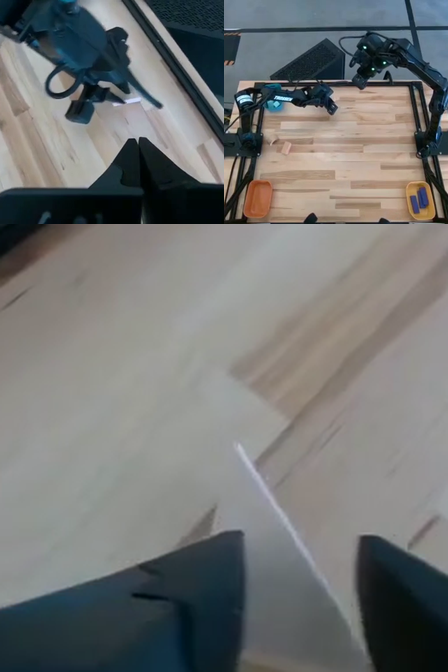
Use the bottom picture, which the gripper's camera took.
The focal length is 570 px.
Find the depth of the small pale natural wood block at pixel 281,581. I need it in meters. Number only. 0.134
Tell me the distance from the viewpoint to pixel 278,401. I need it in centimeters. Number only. 15.2
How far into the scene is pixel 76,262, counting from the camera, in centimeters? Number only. 16.3
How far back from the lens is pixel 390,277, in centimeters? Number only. 16.9
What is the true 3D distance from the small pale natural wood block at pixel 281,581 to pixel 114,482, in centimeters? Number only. 4.7
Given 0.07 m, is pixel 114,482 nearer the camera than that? no
